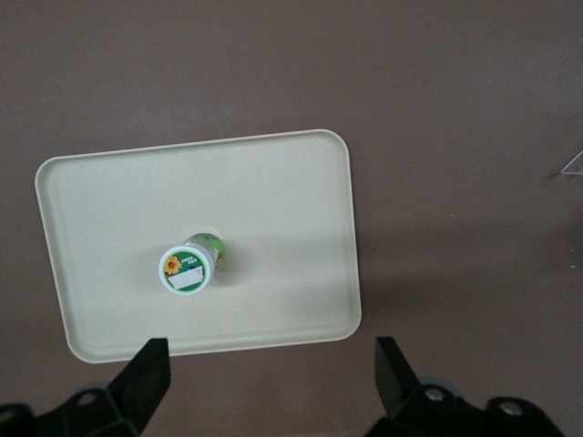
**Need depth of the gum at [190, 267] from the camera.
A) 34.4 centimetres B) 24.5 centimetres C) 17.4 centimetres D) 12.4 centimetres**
A

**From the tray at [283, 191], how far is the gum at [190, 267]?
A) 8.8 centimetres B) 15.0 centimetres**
B

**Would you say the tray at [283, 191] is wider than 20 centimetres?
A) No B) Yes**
B

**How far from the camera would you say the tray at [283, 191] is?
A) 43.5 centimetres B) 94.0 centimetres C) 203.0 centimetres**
A

